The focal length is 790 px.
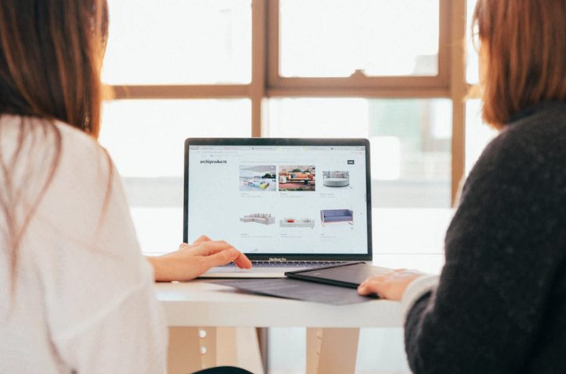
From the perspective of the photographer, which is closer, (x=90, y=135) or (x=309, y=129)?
(x=90, y=135)

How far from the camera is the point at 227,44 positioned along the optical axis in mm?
2787

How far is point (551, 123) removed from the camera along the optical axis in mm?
895

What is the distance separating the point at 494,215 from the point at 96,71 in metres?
0.50

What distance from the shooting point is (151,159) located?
2.83m

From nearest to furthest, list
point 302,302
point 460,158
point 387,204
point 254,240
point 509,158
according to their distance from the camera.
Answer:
point 509,158
point 302,302
point 254,240
point 460,158
point 387,204

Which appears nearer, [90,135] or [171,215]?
[90,135]

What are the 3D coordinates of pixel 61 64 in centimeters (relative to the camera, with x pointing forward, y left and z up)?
(91, 26, 14)

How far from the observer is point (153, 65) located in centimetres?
279

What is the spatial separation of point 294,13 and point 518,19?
1858 mm

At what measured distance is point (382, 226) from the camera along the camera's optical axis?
2678 mm

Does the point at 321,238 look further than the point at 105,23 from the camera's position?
Yes

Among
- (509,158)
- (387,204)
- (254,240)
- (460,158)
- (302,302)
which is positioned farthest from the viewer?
(387,204)

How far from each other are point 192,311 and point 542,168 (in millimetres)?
628

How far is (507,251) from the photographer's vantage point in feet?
2.78

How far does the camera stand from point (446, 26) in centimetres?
272

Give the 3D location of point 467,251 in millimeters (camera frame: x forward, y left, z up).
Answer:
(862, -197, -68)

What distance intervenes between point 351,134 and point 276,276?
4.47 ft

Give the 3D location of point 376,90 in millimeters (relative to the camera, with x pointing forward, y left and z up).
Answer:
(2745, -320, 331)

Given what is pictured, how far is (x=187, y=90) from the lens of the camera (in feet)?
9.04

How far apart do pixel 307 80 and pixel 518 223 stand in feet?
6.47

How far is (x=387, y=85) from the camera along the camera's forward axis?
274 centimetres

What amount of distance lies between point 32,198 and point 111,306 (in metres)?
0.14
